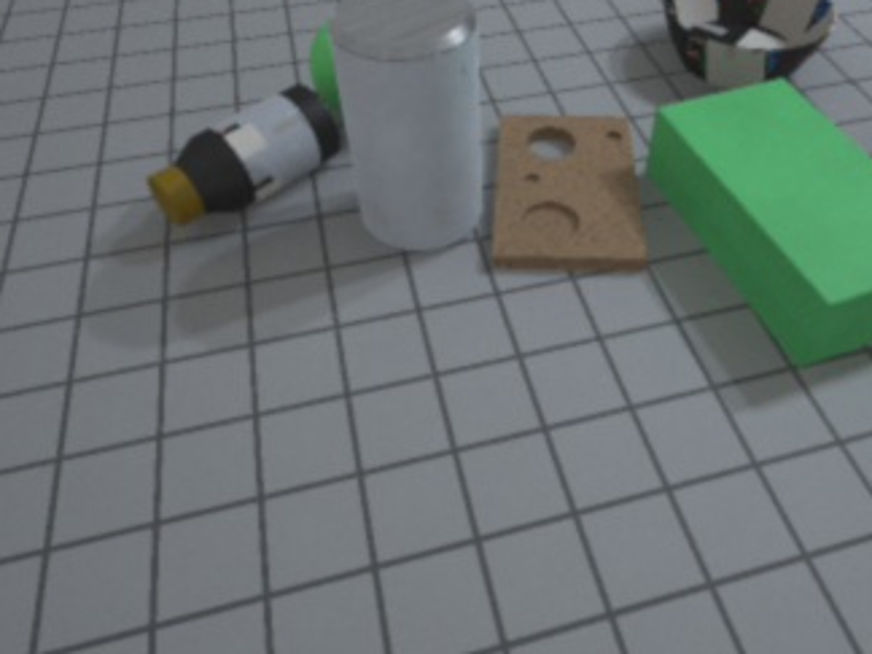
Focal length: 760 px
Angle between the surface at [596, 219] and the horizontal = 0°
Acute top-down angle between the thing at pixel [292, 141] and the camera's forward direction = 51°
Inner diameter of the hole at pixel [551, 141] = 1.2 in
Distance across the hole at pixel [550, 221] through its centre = 1.2 in
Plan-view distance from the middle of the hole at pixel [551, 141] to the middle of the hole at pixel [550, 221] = 2.7 in
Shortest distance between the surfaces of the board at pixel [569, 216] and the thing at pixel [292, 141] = 3.5 in
